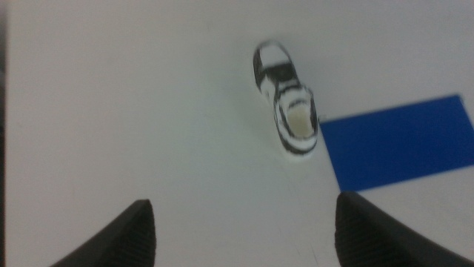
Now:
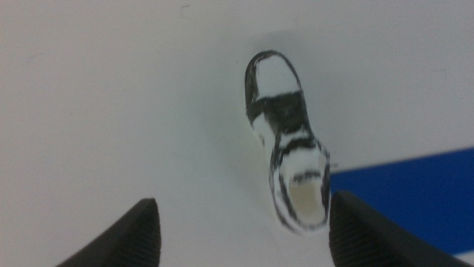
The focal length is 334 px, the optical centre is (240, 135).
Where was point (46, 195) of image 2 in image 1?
[121, 146]
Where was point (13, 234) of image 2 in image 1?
[98, 174]
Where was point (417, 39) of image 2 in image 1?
[374, 31]
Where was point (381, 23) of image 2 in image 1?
[347, 22]
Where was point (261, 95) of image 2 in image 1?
[264, 67]
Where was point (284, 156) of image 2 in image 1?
[281, 94]
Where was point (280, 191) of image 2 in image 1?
[281, 120]
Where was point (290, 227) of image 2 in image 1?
[292, 149]
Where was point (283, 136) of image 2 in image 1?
[280, 83]
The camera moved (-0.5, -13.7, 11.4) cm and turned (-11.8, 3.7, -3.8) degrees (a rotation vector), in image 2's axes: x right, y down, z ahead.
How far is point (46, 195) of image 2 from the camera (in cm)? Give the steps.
Same point in image 1: (121, 146)
Lens distortion: small
Without the rotation = (121, 146) rotated by (11.8, -3.7, 3.8) degrees = (96, 67)
Parallax in y = 67 - 195 = -128 px
Pixels from centre = 67 - 135 = -68 px
Depth = (focal length · move down - pixels from centre · move ahead) / parallax = (334 · (-13.7) - (-68) · 11.4) / (-128) = (-4575.8 - (-775.2)) / (-128) = -3800.6 / (-128) = 29.7 cm
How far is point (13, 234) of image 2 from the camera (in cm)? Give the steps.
Same point in image 1: (98, 174)
Lens distortion: small
Without the rotation = (98, 174) rotated by (11.8, -3.7, 3.8) degrees = (72, 95)
Parallax in y = 95 - 234 = -139 px
Pixels from centre = 95 - 135 = -40 px
Depth = (focal length · move down - pixels from centre · move ahead) / parallax = (334 · (-13.7) - (-40) · 11.4) / (-139) = (-4575.8 - (-456)) / (-139) = -4119.8 / (-139) = 29.6 cm
